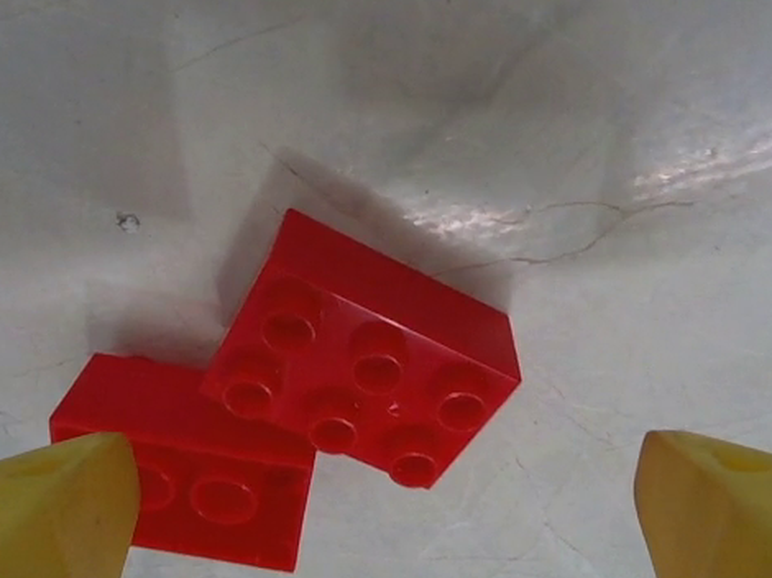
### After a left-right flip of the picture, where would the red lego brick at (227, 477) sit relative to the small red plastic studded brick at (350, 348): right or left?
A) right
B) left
A

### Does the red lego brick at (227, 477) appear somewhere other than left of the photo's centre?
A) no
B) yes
A

